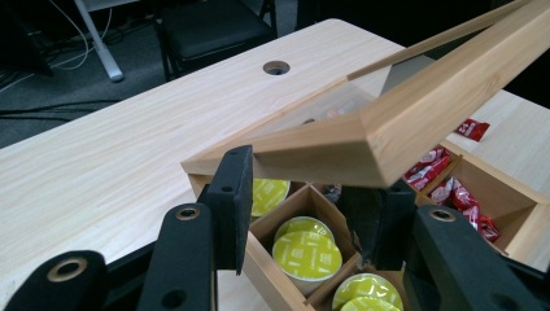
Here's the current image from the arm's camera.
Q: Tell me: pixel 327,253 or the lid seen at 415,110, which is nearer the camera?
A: That's the lid seen at 415,110.
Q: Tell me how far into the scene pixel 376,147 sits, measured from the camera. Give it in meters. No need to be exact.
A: 0.07 meters from the camera.
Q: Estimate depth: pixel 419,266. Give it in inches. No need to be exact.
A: Somewhere near 3 inches.
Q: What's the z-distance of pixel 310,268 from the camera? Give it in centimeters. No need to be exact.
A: It's roughly 20 centimeters from the lens.
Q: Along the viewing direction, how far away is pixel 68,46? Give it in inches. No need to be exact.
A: It's 71 inches away.
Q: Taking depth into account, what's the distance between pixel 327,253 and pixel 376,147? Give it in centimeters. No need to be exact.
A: About 17 centimeters.
